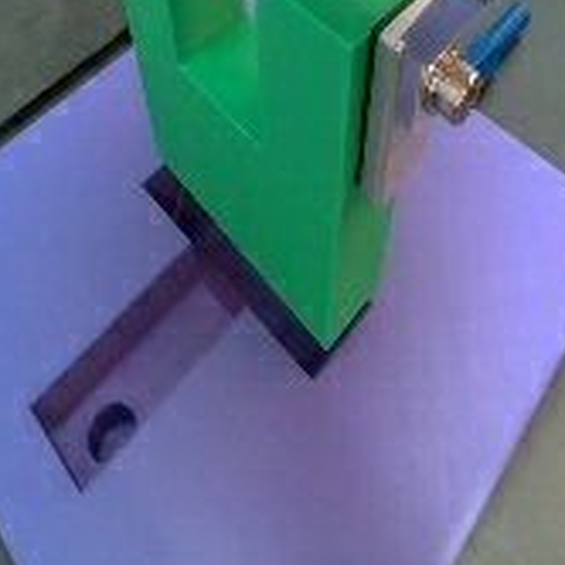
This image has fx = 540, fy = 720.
[request] Tell me if the spot at pixel (563,450) is nearer to the camera than 120 millimeters.
[reply] No
[request] Depth to the spot at pixel (270,202), please.
[reply] Somewhere near 168 millimeters.
[request] I want to know how far the spot at pixel (399,137) is from the camera.
[reply] It's about 127 millimeters away.
[request] Less than 300 millimeters from the camera: is that where the spot at pixel (301,158) is?
[reply] Yes
[request] how far is it the spot at pixel (372,338) to the spot at pixel (399,137)
[reply] 85 millimeters or so.
[request] Which of the spot at pixel (216,100) or the spot at pixel (372,338) is the shorter distance from the camera?
[reply] The spot at pixel (216,100) is nearer.
[request] how far is the spot at pixel (563,450) from the spot at pixel (301,158) in real life
[reply] ~169 millimeters
